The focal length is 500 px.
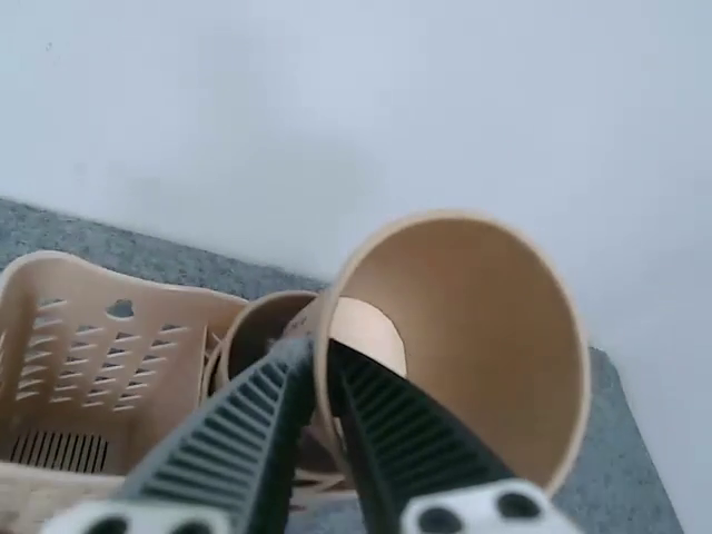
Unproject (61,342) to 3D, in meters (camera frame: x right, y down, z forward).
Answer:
(-0.129, 0.033, 0.223)

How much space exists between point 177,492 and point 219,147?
11.84 inches

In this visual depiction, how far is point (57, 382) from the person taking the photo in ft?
0.831

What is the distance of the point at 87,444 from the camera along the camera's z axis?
293 mm

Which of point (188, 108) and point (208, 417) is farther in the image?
point (188, 108)

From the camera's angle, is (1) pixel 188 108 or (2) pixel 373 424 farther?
(1) pixel 188 108

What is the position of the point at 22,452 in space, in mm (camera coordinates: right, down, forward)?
(-181, 101, 275)

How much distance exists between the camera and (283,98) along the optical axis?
0.323m

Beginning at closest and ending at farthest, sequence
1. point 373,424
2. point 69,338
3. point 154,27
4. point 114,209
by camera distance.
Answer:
point 373,424 → point 69,338 → point 154,27 → point 114,209

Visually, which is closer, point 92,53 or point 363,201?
point 92,53

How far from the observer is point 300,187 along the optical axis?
0.388 meters

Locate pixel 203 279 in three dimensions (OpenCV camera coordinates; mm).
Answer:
(-125, 9, 415)

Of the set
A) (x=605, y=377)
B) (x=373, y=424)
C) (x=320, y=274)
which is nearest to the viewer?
(x=373, y=424)

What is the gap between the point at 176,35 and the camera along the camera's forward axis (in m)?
0.282

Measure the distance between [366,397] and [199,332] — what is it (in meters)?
0.143

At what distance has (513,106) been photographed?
1.150 feet

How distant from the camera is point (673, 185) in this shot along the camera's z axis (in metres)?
0.444

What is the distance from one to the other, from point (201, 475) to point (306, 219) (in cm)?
34.5

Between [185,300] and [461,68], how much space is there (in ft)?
0.742

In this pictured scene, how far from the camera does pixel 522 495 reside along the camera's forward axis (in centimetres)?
7.5

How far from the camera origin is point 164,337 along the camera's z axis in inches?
9.02

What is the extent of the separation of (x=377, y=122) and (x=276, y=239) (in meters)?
0.145
